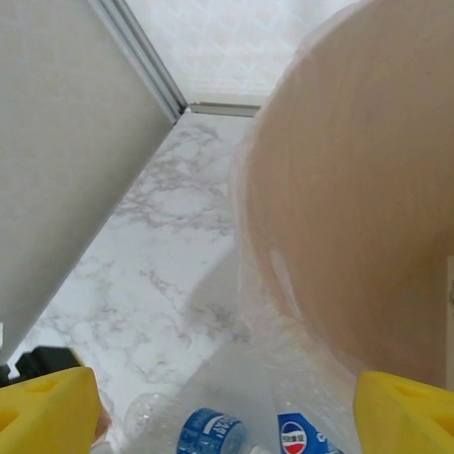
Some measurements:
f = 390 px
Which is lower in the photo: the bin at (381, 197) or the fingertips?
the fingertips
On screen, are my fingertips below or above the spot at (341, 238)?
below
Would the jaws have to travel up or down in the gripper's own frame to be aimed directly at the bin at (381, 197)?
down
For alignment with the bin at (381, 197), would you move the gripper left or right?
right
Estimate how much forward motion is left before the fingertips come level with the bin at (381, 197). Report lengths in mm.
approximately 221 millimetres
